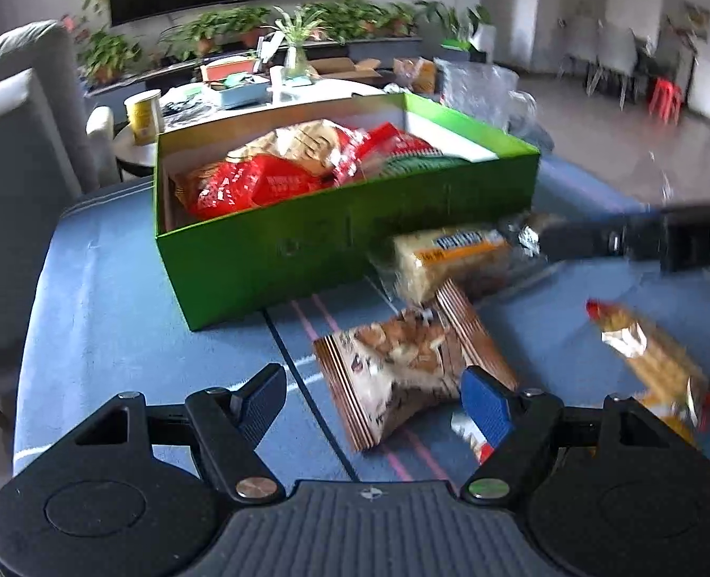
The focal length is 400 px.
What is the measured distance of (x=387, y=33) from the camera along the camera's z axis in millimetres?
2295

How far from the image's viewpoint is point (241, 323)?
0.741 ft

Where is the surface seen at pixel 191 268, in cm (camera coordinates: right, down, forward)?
(-8.7, -1.1, 20.0)

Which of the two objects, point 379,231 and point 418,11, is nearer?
point 379,231

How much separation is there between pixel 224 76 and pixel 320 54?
141.1 cm

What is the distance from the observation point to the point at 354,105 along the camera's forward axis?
382mm

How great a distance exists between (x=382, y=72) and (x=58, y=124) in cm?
226.4

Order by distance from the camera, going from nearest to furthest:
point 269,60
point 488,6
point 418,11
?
point 269,60
point 418,11
point 488,6

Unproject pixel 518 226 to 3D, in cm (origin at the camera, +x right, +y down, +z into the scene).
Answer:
(11.8, -4.4, 26.7)

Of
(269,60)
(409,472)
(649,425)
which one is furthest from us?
(269,60)

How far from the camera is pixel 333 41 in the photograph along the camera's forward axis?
2152 mm

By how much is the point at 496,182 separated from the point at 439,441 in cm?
18.1

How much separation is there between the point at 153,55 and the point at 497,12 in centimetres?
324.3

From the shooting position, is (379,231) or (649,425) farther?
(379,231)

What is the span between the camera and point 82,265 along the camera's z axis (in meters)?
0.27

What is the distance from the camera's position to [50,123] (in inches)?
13.46

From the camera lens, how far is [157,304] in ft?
0.78

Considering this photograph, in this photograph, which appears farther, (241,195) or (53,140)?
(53,140)

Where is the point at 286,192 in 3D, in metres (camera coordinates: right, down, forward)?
(-0.039, -0.054, 0.216)

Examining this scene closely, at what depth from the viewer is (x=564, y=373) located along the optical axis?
19.1 cm

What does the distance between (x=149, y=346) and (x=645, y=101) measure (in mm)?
5144

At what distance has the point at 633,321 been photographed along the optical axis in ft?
0.61

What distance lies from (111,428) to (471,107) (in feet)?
1.37
